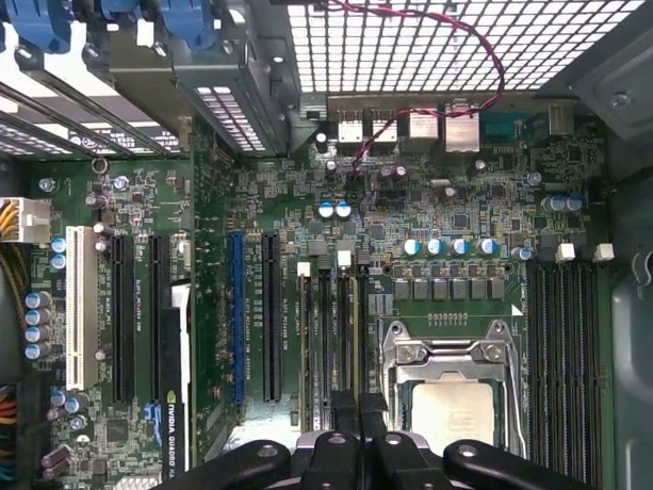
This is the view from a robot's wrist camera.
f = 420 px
How far off is the processor socket at (449, 404) from whoever took this picture? (in cm)
Answer: 22.1 centimeters
In this picture, how far from the camera is the point at (257, 156)? (in cm)
Answer: 23.1 centimeters
Which has the larger depth value, the point at (22, 21) or the point at (16, 272)?
Answer: The point at (16, 272)
what is distance of the point at (331, 324) to the camera
(in cm)
Answer: 22.9 centimeters
In terms of distance to the camera, which is greater: the point at (217, 140) or the point at (478, 271)?
Answer: The point at (478, 271)
please estimate depth for the point at (306, 446)
(in cm)
Answer: 11.6 centimeters
how far away is the point at (16, 272) from the processor socket at (449, 404)
(in cm)
Answer: 24.2 centimeters
Distance between the point at (331, 324) and the point at (478, 271) please
(in cm)
Answer: 8.6 centimeters
